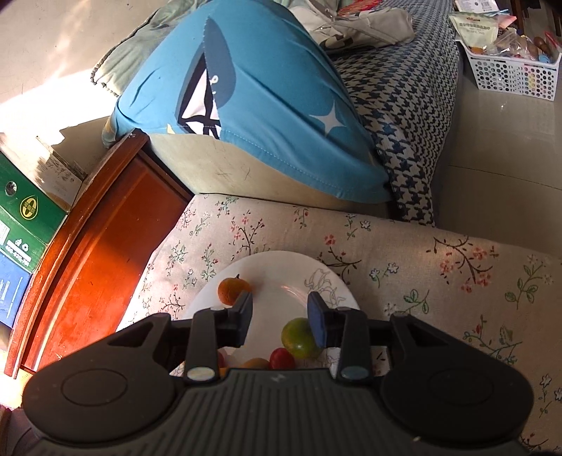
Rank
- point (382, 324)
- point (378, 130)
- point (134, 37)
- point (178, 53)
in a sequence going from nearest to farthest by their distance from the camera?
1. point (382, 324)
2. point (178, 53)
3. point (378, 130)
4. point (134, 37)

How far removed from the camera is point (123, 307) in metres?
0.38

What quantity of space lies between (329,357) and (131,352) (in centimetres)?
14.5

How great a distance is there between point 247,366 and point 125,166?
0.34 meters

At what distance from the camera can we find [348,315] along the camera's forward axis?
0.296 feet

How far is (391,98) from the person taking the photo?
274 mm

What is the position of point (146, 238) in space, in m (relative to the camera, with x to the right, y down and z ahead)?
(-0.215, 0.005, 0.397)

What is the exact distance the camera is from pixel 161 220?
1.349 feet

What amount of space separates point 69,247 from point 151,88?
0.822ft

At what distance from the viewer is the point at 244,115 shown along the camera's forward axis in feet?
0.61

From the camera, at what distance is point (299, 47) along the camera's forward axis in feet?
0.46

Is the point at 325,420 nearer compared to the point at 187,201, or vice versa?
the point at 325,420

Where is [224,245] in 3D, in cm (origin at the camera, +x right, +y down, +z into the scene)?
(-6.3, 1.2, 31.4)

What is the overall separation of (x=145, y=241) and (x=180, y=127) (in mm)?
223

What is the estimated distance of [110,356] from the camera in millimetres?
55

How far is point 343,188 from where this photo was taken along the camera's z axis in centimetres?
22.0

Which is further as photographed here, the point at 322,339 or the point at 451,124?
the point at 451,124

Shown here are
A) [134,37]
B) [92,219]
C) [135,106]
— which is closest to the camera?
[135,106]

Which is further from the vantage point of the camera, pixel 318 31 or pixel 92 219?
pixel 318 31

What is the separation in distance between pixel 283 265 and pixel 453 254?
145mm

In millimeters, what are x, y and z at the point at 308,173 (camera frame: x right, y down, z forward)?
(26, -51, 210)

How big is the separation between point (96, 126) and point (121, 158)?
422 millimetres

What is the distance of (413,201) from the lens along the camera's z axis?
27.2 centimetres
